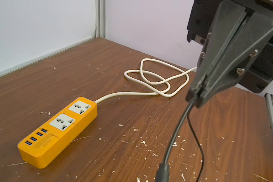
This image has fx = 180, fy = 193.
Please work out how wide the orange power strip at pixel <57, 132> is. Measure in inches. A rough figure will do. 2
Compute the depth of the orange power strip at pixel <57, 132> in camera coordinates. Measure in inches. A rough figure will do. 13
